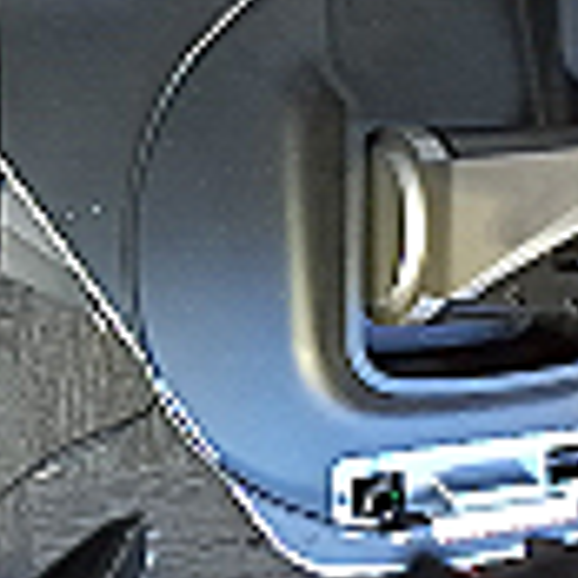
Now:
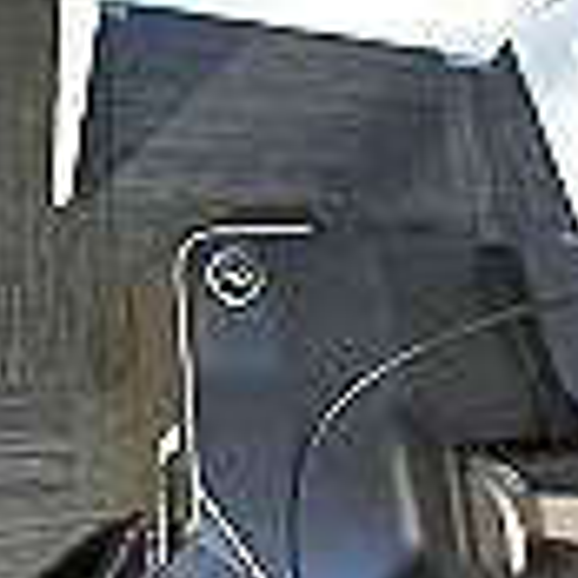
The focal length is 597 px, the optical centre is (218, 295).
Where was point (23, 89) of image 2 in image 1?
out of view
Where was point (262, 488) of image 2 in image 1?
[89, 160]
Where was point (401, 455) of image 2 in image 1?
[294, 126]
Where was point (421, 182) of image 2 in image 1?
out of view
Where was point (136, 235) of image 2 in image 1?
out of view
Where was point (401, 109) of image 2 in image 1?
out of view
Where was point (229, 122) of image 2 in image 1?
out of view
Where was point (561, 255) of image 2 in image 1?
out of view
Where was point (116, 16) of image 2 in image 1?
out of view
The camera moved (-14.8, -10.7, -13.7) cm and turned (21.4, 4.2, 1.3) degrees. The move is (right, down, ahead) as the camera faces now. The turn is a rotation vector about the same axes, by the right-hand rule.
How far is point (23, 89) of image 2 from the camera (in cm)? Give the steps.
Same point in image 1: out of view, so can't triangulate
Depth ≈ 85.2 cm
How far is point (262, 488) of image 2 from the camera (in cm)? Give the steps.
Same point in image 1: (89, 160)
Lens distortion: small
With the camera's turn undone = (89, 160) rotated by (-21.4, -4.2, -1.3) degrees = (43, 389)
Shift in x = 43 - 262 = -219 px
Pixels from centre = 43 - 218 = -175 px
Depth = (focal length × move right - pixels from centre × move ahead) / shift = (597 × (-14.8) - (-175) × (-13.7)) / (-219) = (-8835.6 - 2397.5) / (-219) = -11233.1 / (-219) = 51.3 cm
